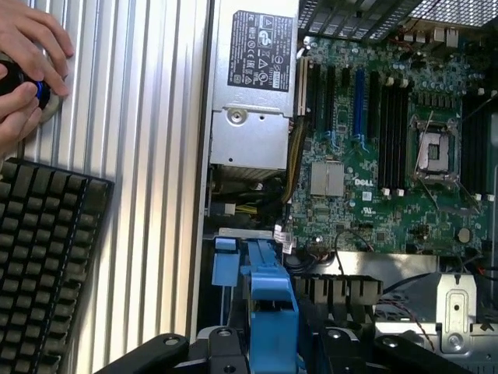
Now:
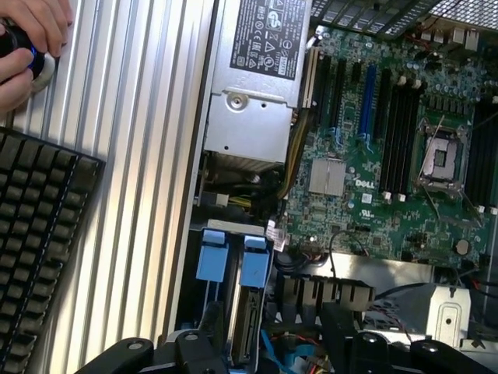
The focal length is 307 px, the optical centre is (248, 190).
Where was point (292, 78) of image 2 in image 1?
[286, 90]
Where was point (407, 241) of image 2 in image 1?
[410, 234]
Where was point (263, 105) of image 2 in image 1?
[261, 117]
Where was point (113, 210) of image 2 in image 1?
[125, 228]
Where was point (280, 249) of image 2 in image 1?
[288, 252]
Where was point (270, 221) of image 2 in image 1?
[276, 226]
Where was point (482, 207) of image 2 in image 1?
[478, 195]
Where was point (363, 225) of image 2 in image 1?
[366, 222]
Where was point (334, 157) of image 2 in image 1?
[332, 159]
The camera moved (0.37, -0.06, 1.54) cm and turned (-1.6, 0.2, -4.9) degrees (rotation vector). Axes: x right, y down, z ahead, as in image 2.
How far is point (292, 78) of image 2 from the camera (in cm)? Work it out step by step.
Same point in image 1: (286, 90)
Lens distortion: small
Without the rotation = (286, 90) rotated by (1.6, -0.2, 4.9) degrees = (294, 84)
Parallax in y = 84 - 78 = 6 px, too small to triangulate
Depth: about 23.1 cm
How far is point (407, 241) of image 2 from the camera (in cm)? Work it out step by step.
Same point in image 1: (410, 234)
Lens distortion: small
Without the rotation = (410, 234) rotated by (1.6, -0.2, 4.9) degrees = (404, 239)
Parallax in x = 404 - 407 = -3 px, too small to triangulate
Depth: about 39.9 cm
